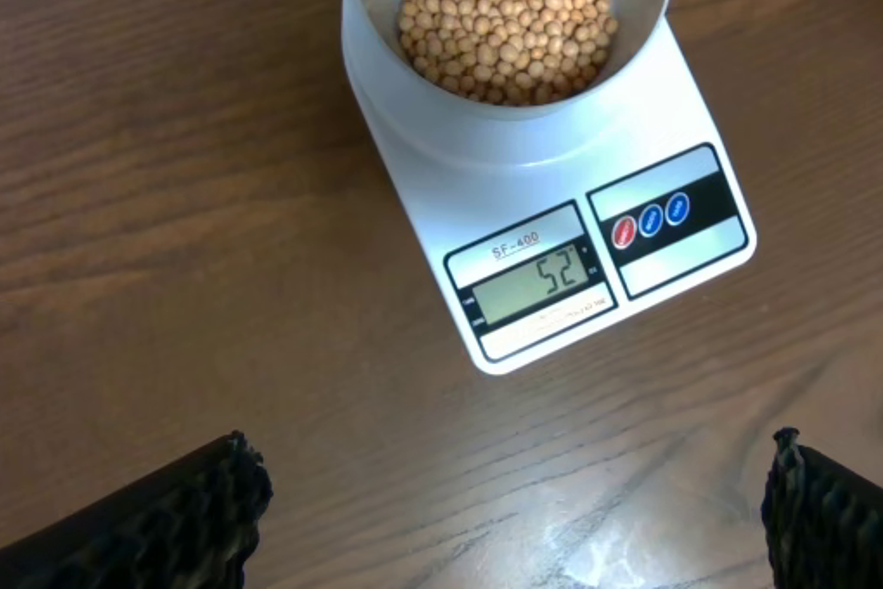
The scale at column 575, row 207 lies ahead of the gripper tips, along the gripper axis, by 18 cm.
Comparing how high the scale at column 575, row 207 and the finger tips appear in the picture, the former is higher.
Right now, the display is 17 cm from the gripper tips.
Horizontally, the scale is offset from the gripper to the right.
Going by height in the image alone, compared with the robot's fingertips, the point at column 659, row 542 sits lower.
